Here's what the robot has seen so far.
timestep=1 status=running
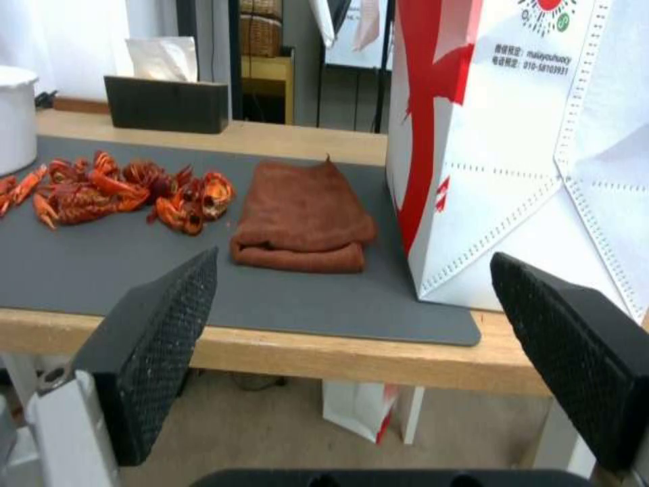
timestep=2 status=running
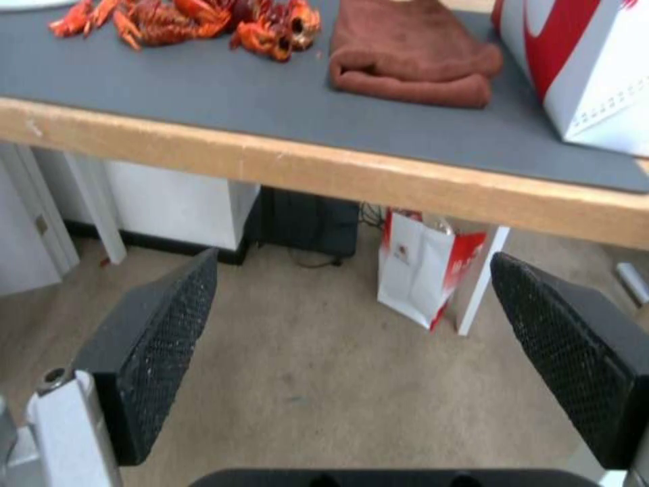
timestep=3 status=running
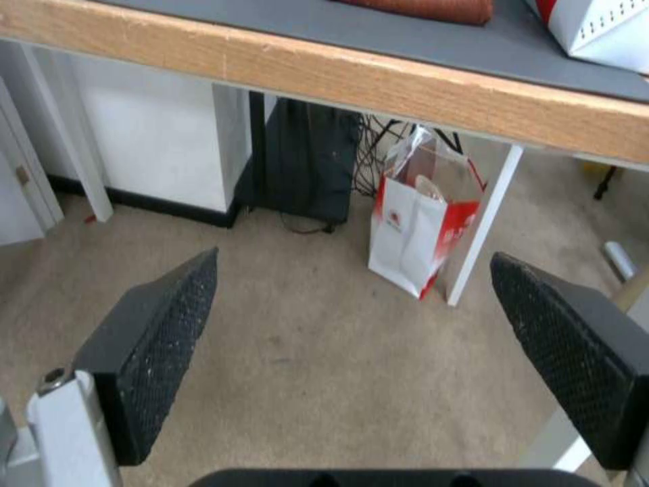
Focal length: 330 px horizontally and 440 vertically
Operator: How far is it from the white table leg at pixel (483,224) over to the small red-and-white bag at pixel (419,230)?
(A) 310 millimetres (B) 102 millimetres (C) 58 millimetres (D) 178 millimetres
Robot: (D) 178 millimetres
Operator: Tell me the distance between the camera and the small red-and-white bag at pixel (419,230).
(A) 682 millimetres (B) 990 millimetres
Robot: (B) 990 millimetres
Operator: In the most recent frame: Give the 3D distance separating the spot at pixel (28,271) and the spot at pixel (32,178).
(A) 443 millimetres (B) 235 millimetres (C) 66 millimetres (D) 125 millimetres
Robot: (B) 235 millimetres
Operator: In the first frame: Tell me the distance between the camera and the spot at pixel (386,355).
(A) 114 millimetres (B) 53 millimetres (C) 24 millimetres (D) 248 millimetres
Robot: (D) 248 millimetres
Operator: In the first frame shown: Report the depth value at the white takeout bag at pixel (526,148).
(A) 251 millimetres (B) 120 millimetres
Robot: (A) 251 millimetres
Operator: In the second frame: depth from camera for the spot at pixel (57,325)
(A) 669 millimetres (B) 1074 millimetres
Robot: (B) 1074 millimetres
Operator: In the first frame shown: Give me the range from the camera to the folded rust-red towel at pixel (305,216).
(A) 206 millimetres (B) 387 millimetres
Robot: (B) 387 millimetres
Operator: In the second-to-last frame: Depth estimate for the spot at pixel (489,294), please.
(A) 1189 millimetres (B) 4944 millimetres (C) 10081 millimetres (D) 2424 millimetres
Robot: (A) 1189 millimetres
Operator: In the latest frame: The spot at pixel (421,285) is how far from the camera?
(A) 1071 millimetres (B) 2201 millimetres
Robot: (A) 1071 millimetres
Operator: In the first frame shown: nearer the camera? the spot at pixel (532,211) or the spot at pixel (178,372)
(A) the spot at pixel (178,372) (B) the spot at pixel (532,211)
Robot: (A) the spot at pixel (178,372)
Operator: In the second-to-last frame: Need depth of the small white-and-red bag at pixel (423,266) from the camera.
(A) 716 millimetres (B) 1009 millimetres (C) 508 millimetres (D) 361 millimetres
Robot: (B) 1009 millimetres
